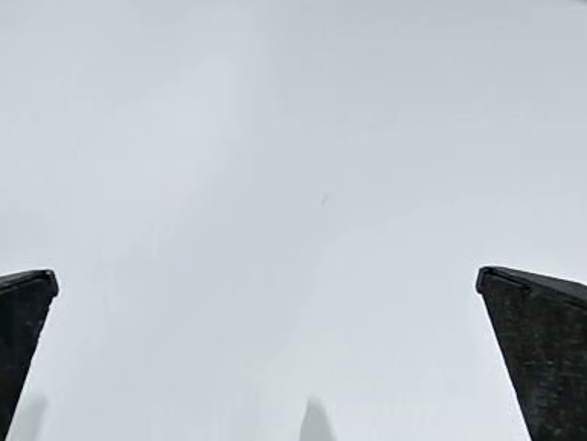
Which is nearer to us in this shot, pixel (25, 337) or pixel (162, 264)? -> pixel (25, 337)
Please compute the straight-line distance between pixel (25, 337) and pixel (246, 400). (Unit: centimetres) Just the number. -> 8.4
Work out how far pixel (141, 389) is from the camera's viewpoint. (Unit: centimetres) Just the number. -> 14.6
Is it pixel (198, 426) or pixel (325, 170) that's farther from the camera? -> pixel (325, 170)
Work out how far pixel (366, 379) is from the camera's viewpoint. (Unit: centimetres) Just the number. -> 16.2
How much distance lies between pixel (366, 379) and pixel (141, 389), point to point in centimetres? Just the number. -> 7.8
